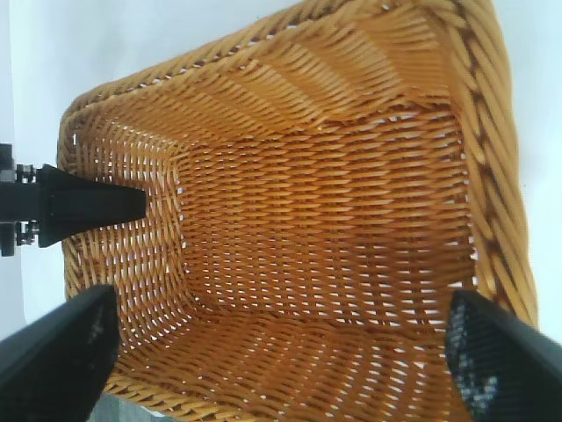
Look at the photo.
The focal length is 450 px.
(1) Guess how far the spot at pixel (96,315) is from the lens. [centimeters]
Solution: 10.5
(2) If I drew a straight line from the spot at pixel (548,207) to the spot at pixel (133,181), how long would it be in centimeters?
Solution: 25.8
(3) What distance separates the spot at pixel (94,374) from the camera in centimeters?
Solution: 10.6
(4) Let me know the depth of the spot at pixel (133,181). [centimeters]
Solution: 31.5
